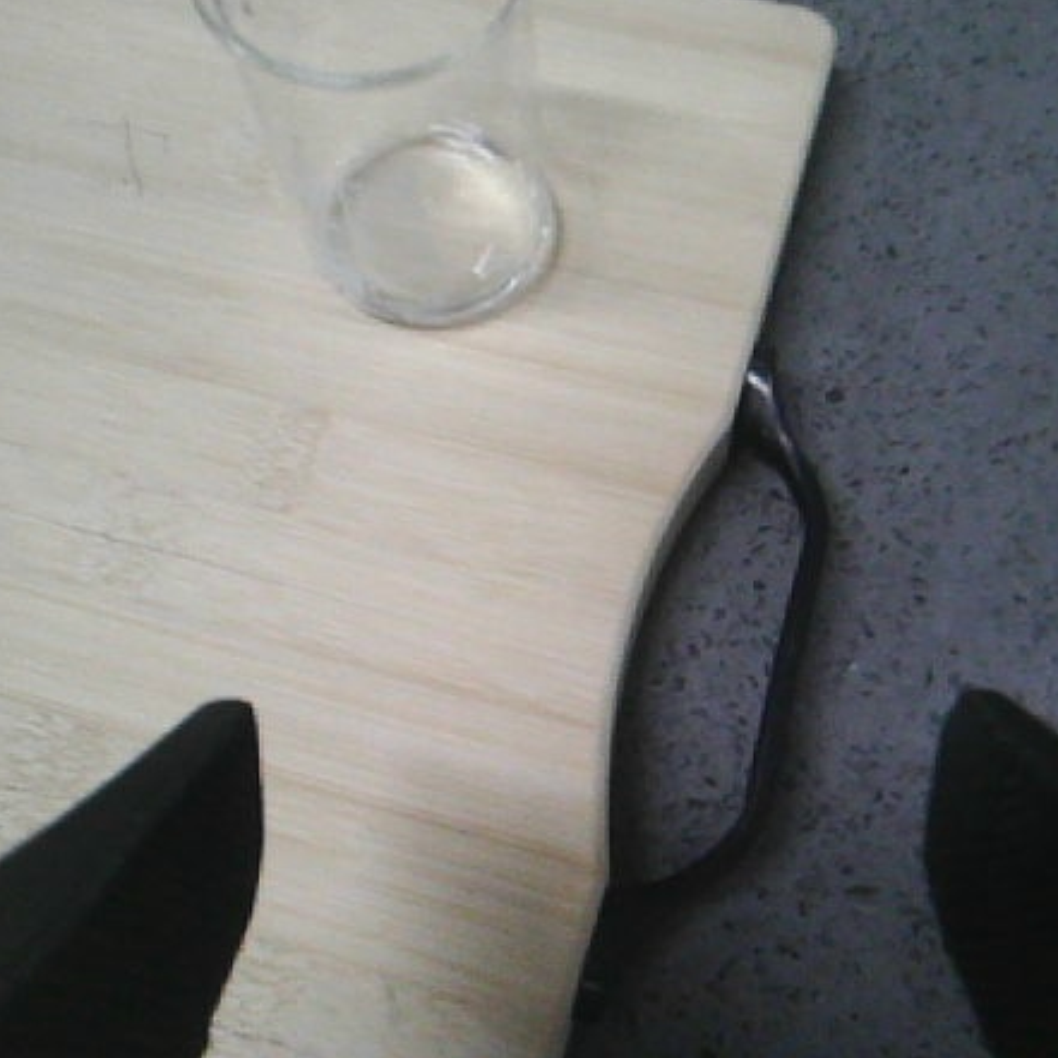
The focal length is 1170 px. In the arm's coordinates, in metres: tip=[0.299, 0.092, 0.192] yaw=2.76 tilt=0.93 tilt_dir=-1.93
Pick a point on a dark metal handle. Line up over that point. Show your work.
Dark metal handle: pixel (634, 905)
Spot straight below the gripper: (640, 911)
Offset right in the image ≈ -0.001 m
Offset up in the image ≈ 0.001 m
Image right, in the arm's axes = (cos(yaw), sin(yaw)) = (cos(2.76), sin(2.76)) = (-0.928, 0.372)
Image up, in the arm's axes = (-sin(yaw), cos(yaw)) = (-0.372, -0.928)
Move = offset right * image right + offset up * image up = -0.001 * (-0.928, 0.372) + 0.001 * (-0.372, -0.928) = (0.001, -0.001) m
New position = tip + move = (0.299, 0.092) + (0.001, -0.001) = (0.300, 0.091) m
Distance to move = sqrt(0.001^2 + (-0.001)^2) = 0.001 m
Lined up already (within 0.02 m)? 0.001 < 0.02, so yes
